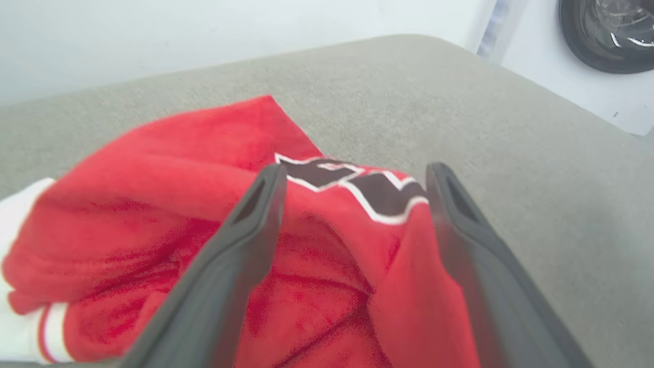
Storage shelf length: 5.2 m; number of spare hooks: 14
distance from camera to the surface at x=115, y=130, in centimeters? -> 29.3 centimeters.
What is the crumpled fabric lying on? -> A grey surface
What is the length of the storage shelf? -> 5.2 m
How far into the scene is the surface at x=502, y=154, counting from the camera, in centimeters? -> 33.7 centimeters.
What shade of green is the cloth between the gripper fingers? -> The cloth isn't green; it is mainly red, with dark and white details.
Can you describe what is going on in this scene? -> Two dark gripper fingers are positioned around part of a crumpled red cloth with white and dark details. The cloth lies on a grey surface with a rounded corner. Behind it is a pale white area, with a round dark object at the top right.
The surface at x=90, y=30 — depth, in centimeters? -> 45.3 centimeters.
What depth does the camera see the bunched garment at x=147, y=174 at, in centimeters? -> 14.8 centimeters.
